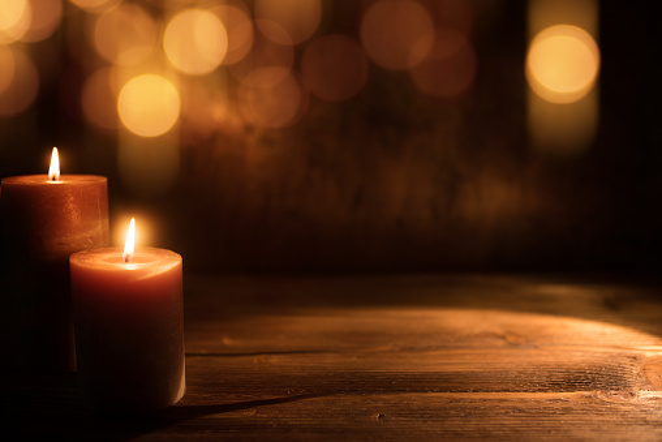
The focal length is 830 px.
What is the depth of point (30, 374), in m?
0.525
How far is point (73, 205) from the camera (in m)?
0.525
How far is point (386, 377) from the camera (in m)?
0.527
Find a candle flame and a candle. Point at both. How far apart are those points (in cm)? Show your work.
Candle flame: at (129, 241), depth ≈ 48.9 cm
Candle: at (128, 327), depth ≈ 47.0 cm
Difference across the image ≈ 4.8 cm
Depth difference = 48.9 - 47.0 = 1.9 cm
Distance = √(difference across the image² + depth difference²) = √(4.8² + 1.9²) = 5.2 cm
